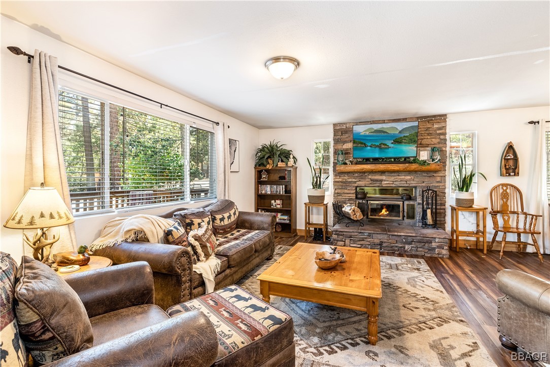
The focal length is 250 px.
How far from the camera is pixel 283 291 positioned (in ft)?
6.91

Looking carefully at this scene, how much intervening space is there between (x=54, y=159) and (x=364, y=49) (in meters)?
2.79

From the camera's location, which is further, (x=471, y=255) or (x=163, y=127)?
(x=471, y=255)

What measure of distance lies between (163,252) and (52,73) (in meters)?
1.72

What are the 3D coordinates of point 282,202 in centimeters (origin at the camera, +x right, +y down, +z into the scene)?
(18, 42, 567)

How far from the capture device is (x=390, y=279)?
3.06m

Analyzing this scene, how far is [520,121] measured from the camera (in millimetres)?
4227

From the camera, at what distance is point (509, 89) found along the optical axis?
3.30 meters

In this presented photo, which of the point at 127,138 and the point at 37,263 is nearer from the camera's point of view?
the point at 37,263

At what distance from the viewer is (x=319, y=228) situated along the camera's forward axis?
5.21 m

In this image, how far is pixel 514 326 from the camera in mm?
1729

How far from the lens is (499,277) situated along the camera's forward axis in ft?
5.99

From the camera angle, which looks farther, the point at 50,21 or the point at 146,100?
the point at 146,100

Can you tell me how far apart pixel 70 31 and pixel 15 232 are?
1640 millimetres

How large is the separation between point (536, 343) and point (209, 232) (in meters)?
2.70

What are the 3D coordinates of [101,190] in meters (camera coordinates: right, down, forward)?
(-1.77, 0.08, 2.58)

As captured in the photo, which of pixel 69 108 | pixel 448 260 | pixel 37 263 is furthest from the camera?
pixel 448 260

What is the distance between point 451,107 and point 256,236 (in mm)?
3773

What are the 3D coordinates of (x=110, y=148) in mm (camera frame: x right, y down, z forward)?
(-1732, -371, 2658)

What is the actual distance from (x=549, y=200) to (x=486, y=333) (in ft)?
11.8

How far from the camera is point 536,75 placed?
2.85 m

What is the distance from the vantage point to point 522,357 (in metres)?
1.71

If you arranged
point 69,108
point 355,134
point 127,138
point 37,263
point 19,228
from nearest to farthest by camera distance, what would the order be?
point 37,263
point 19,228
point 69,108
point 127,138
point 355,134
